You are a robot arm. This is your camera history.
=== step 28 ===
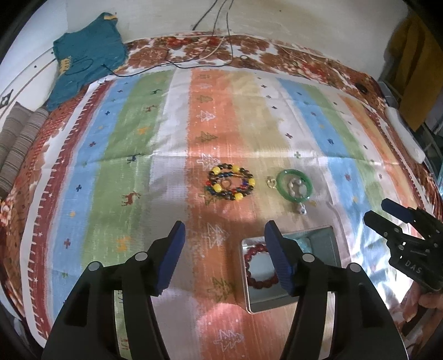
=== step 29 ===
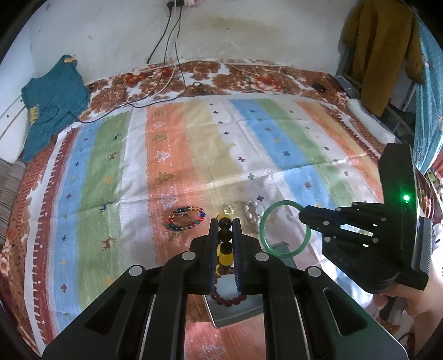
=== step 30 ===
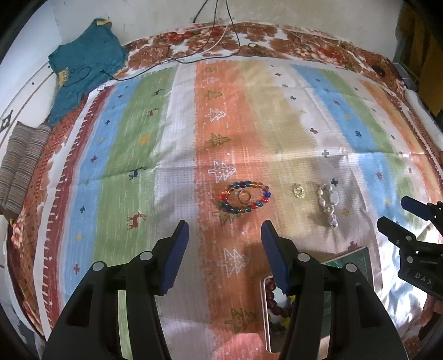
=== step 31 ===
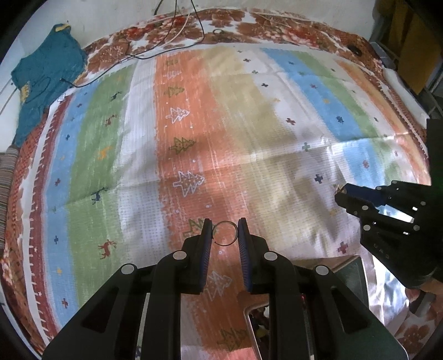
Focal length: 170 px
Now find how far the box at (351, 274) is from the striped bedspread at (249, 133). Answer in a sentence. It's about 254 mm.
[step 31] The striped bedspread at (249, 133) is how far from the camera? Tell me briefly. Roughly 264 mm.
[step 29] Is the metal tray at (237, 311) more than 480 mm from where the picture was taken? No.
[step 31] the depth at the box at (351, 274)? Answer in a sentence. The camera is 139 mm from the box at (351, 274).
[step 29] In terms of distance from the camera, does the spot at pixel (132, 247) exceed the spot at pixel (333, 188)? No.
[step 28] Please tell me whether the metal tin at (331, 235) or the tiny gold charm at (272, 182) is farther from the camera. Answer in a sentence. I think the tiny gold charm.
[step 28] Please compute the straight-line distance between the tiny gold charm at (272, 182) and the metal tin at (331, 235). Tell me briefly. Best guess: 148 mm.
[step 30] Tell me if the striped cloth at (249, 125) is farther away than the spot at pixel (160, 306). Yes.
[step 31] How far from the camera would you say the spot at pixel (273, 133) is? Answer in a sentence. It's 265 mm away.
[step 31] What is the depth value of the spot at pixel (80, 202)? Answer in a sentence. Its depth is about 203 mm.
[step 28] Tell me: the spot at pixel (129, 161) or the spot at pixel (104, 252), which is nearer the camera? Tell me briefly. Looks like the spot at pixel (104, 252).
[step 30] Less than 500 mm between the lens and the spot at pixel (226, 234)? Yes.
